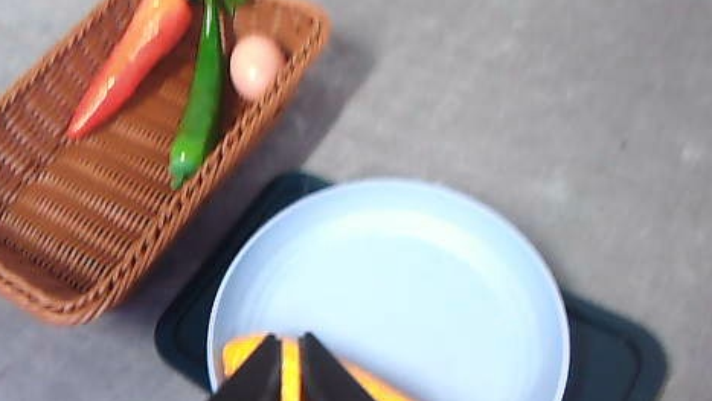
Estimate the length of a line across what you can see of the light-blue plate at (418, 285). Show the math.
Physical span ≈ 19.7 cm
Edge pixels: (239, 252), (565, 379)
Span in the image = sqrt((565 - 239)^2 + (379 - 252)^2) = 350 px
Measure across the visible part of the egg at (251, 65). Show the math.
Physical span ≈ 4.7 cm
Edge pixels: (235, 88), (271, 39)
Span in the image = sqrt((271 - 235)^2 + (88 - 39)^2) = 61 px
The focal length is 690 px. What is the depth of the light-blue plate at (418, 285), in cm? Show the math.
Distance = focal length * physical span / span in the image = 690 * 19.7 / 350 = 38.8 cm
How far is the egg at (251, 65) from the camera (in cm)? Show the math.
Distance = focal length * physical span / span in the image = 690 * 4.7 / 61 = 53.2 cm
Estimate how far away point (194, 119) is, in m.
0.494
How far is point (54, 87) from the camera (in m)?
0.536
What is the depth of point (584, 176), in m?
0.461
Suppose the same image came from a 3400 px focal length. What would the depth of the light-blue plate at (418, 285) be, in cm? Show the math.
Distance = focal length * physical span / span in the image = 3400 * 19.7 / 350 = 191.4 cm
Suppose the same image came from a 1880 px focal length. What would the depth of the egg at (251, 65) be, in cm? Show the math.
Distance = focal length * physical span / span in the image = 1880 * 4.7 / 61 = 144.9 cm
